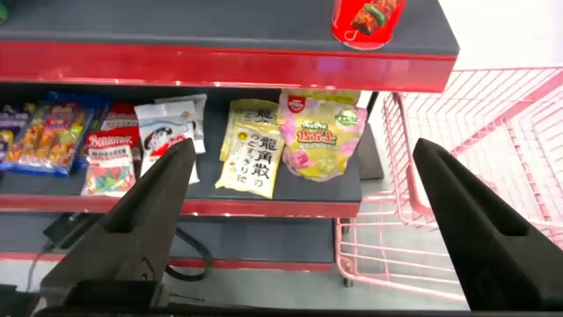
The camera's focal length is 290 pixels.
Input: So how far away from us is the spot at pixel [392, 37] in this picture?
1) 0.300 m 2) 0.208 m 3) 0.432 m 4) 0.622 m
Output: 1
Input: Depth estimate for the spot at pixel [137, 210], please.
1) 0.083 m 2) 0.045 m
Output: 1
Input: How far is the spot at pixel [266, 128] from me, looking through this camera?
1) 1.517 m 2) 0.348 m 3) 0.726 m
Output: 3
Input: which of the spot at pixel [145, 62] and the spot at pixel [234, 136] does the camera see from farther away
1) the spot at pixel [145, 62] 2) the spot at pixel [234, 136]
Output: 2
Input: Find the depth of the spot at pixel [427, 243].
1) 3.723 m 2) 1.970 m 3) 7.035 m 4) 1.043 m
Output: 4
